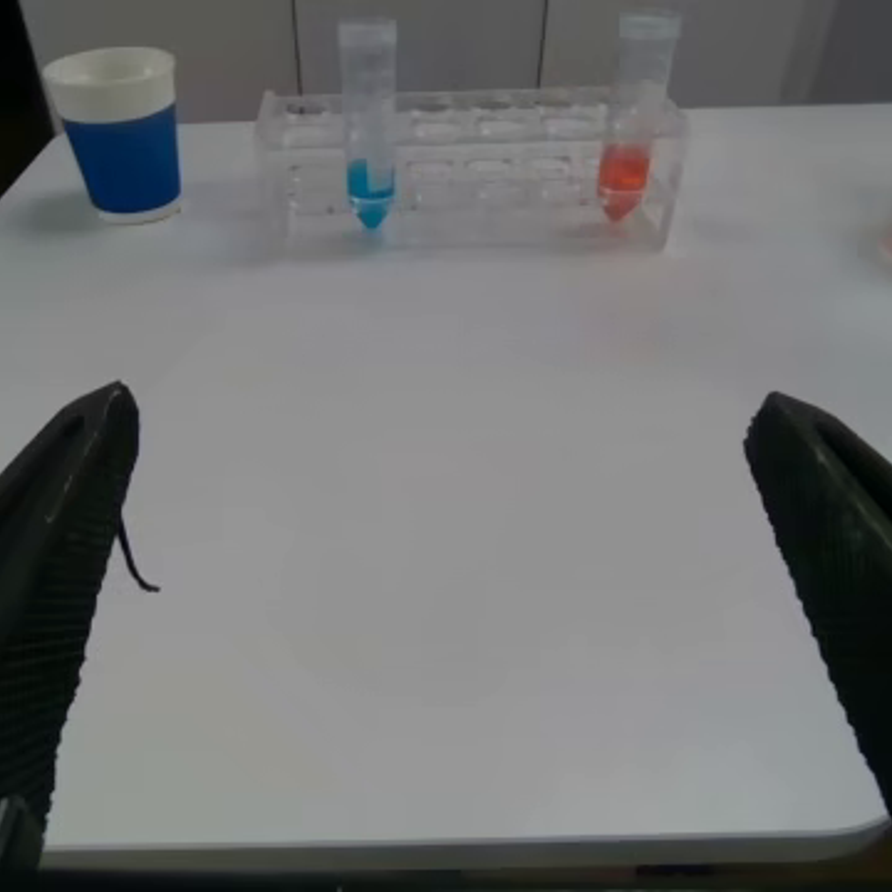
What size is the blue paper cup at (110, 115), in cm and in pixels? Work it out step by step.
Real size: about 10.8 cm
Endpoints: (108, 48), (115, 221)
Apparent size = sqrt((115 - 108)^2 + (221 - 48)^2) = 173 px
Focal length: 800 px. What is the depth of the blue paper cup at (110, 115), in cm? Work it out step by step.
Depth = focal length * real size / apparent size = 800 * 10.8 / 173 = 49.9 cm
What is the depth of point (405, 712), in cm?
24.9
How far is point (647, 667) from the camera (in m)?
0.258
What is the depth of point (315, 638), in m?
0.271
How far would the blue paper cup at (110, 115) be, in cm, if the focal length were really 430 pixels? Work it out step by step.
Depth = focal length * real size / apparent size = 430 * 10.8 / 173 = 26.8 cm
